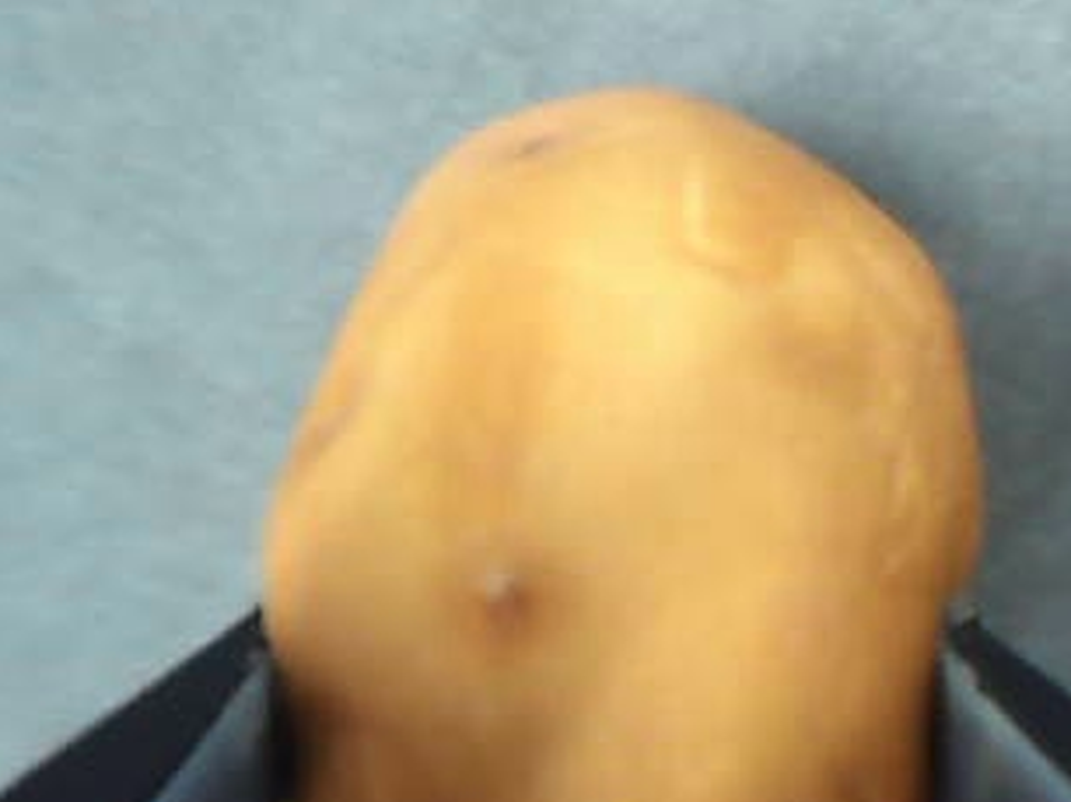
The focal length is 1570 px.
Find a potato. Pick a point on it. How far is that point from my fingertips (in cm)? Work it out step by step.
Where the fingertips would meet: pixel (625, 650), depth ≈ 13.4 cm
Potato: pixel (624, 516), depth ≈ 10.7 cm
Forward = object depth − fingertip depth = 10.7 − 13.4 = -2.7 cm
Right of the fingertips ≈ 0.0 cm
Down from the fingertips ≈ -1.4 cm
Distance = √(forward² + right² + down²) = √((-2.7)² + 0.0² + (-1.4)²) = 3.0 cm
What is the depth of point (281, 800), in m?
0.118
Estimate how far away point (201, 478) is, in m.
0.192
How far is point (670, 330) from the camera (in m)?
0.112
